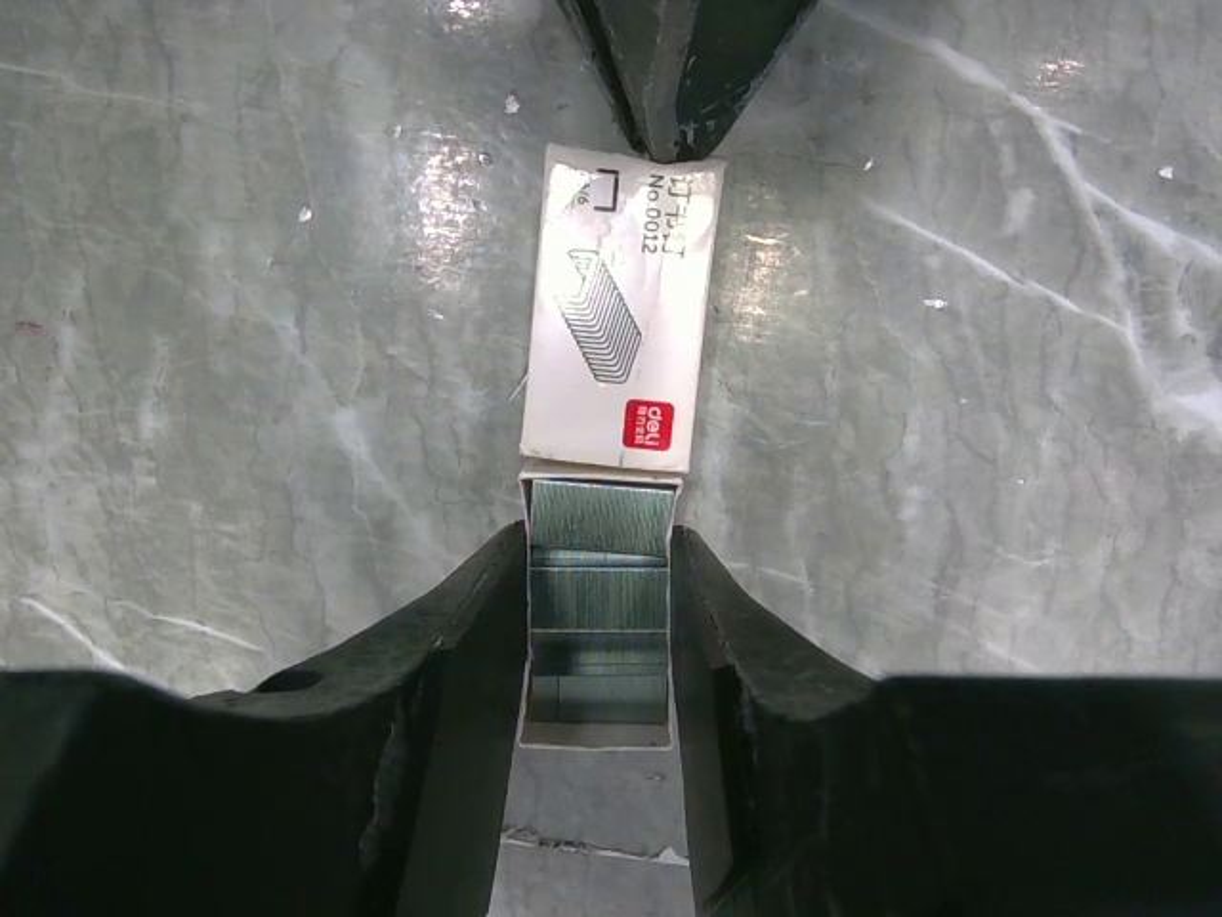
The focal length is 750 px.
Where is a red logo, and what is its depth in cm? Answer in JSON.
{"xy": [646, 419], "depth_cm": 13.7}
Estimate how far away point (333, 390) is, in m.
0.148
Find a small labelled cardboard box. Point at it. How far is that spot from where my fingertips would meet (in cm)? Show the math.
Where the fingertips would meet: at (597, 548), depth ≈ 14.9 cm
Small labelled cardboard box: at (631, 224), depth ≈ 13.6 cm
Forward = object depth − fingertip depth = 13.6 − 14.9 = -1.3 cm
Right of the fingertips ≈ 0.6 cm
Down from the fingertips ≈ -6.0 cm
Distance = √(forward² + right² + down²) = √((-1.3)² + 0.6² + (-6.0)²) = 6.2 cm
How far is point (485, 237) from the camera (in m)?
0.144
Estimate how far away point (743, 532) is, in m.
0.152
